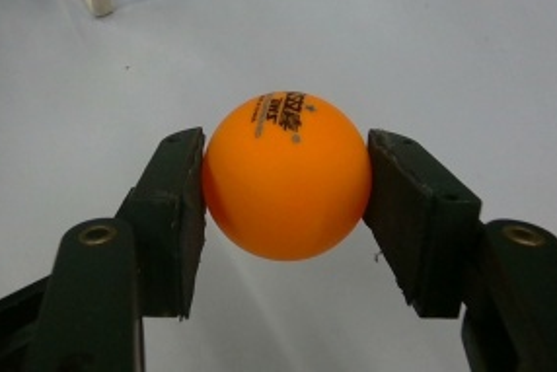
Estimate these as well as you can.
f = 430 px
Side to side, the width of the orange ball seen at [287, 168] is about 32 mm.
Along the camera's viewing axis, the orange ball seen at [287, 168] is 72 mm out.
